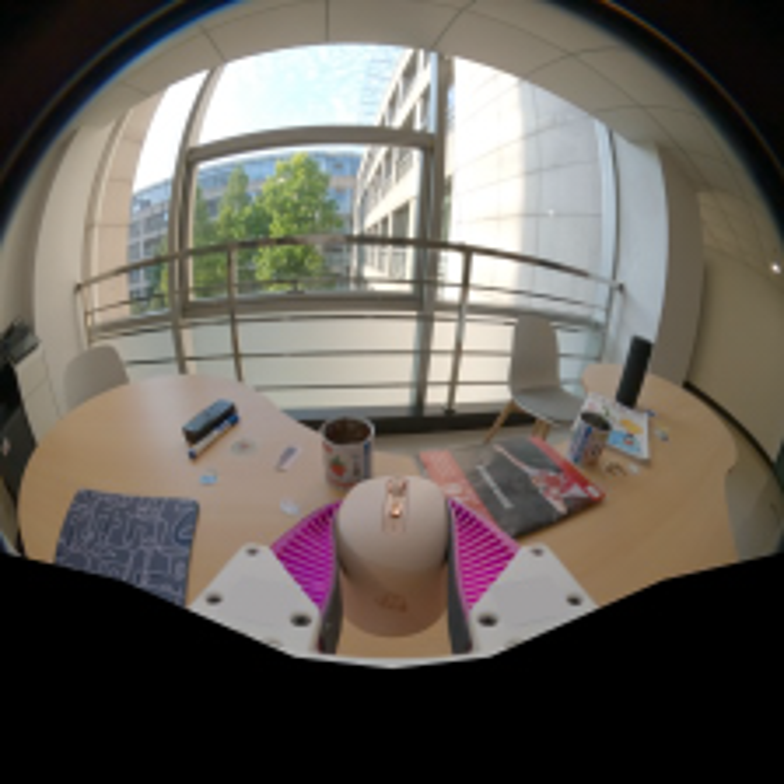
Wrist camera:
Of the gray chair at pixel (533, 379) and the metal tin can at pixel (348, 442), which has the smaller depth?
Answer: The metal tin can.
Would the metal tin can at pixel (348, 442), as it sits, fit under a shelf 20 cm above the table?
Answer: Yes.
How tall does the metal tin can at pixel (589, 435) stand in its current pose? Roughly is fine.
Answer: Approx. 9 cm.
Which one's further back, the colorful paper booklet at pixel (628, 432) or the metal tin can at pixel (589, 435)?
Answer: The colorful paper booklet.
